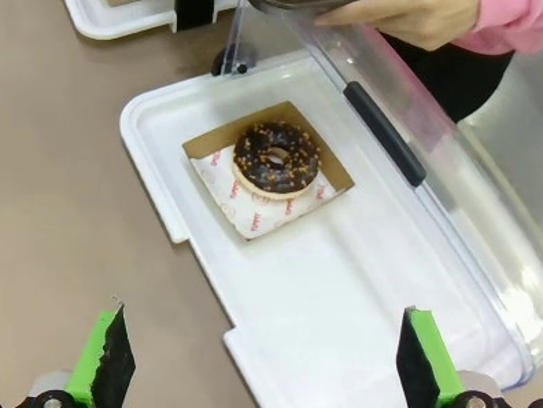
The camera's distance to the surface at (207, 280) comes out to 19.0 in.
From the surface at (377, 47) to the surface at (99, 132) it is 12.4 in.
In the real scene, the surface at (484, 252) and the surface at (207, 280) are separated by 10.5 in, point to point.
The vector from the surface at (461, 24) to the surface at (226, 13) has a length of 14.8 in.
